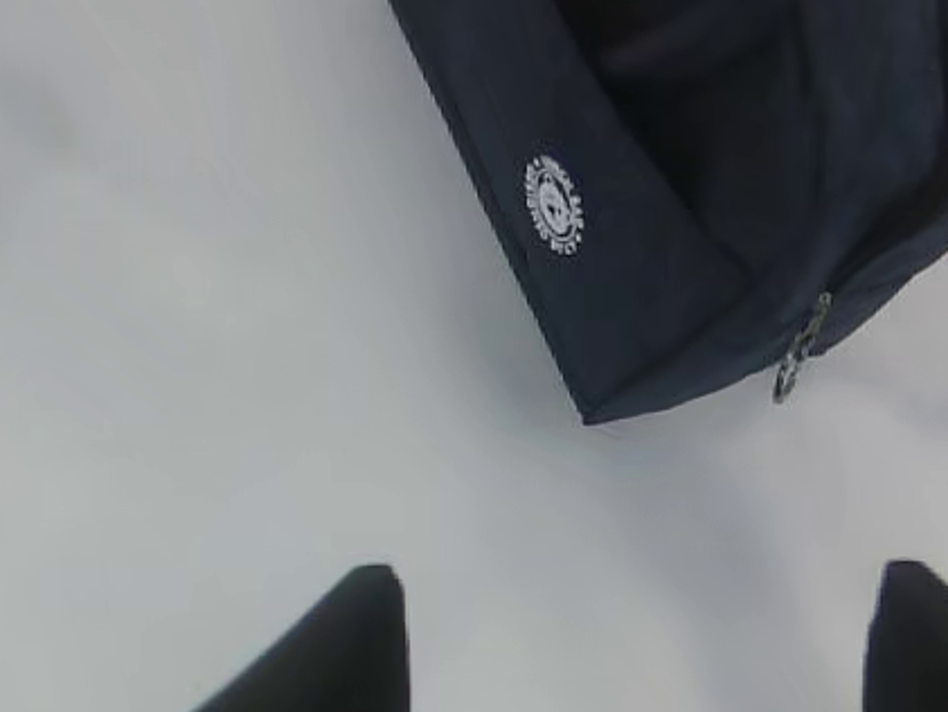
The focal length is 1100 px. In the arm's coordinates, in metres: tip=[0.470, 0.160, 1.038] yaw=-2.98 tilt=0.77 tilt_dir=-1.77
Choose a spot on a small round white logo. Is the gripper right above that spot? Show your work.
Small round white logo: at (552, 197)
Going straight down, the gripper lands at: (358, 707)
Error right in the image ≈ 0.041 m
Error up in the image ≈ 0.160 m
Image right, in the arm's axes = (cos(yaw), sin(yaw)) = (cos(-2.98), sin(-2.98)) = (-0.987, -0.161)
Image up, in the arm's axes = (-sin(yaw), cos(yaw)) = (0.161, -0.987)
Move = error right × image right + error up × image up = 0.041 × (-0.987, -0.161) + 0.160 × (0.161, -0.987) = (-0.015, -0.165) m
Target = tip + move = (0.470, 0.160) + (-0.015, -0.165) = (0.455, -0.005) m
Distance to move = √((-0.015)² + (-0.165)²) = 0.166 m
Lined up (within 0.02 m)? 0.166 ≥ 0.02, so no
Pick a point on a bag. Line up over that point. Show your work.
Bag: at (741, 82)
Going straight down, the gripper lands at: (358, 707)
Error right in the image ≈ 0.066 m
Error up in the image ≈ 0.152 m
Image right, in the arm's axes = (cos(yaw), sin(yaw)) = (cos(-2.98), sin(-2.98)) = (-0.987, -0.161)
Image up, in the arm's axes = (-sin(yaw), cos(yaw)) = (0.161, -0.987)
Move = error right × image right + error up × image up = 0.066 × (-0.987, -0.161) + 0.152 × (0.161, -0.987) = (-0.041, -0.161) m
Target = tip + move = (0.470, 0.160) + (-0.041, -0.161) = (0.429, -0.001) m
Distance to move = √((-0.041)² + (-0.161)²) = 0.166 m
Lined up before the move (within 0.02 m)? 0.166 ≥ 0.02, so no
